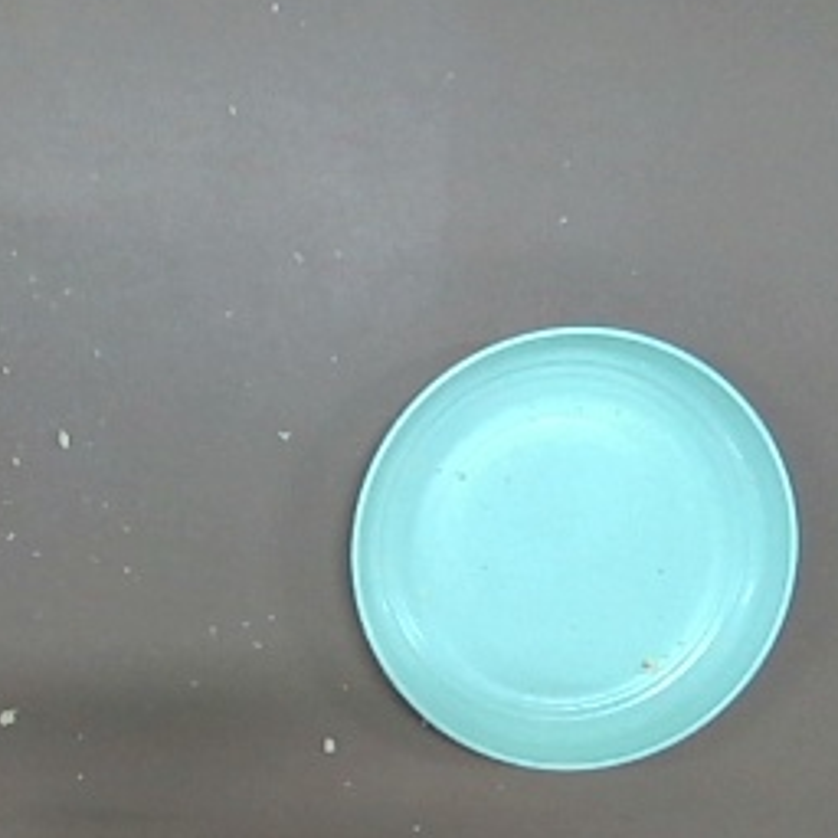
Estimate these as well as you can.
Want the blue plate @ [577, 528] closer to the image centre? Push it from which side, left or right? Answer: right
If the robot turned its wrist camera as little as possible so that the blue plate @ [577, 528] just slipped out of view, would it turn left or right? Answer: left
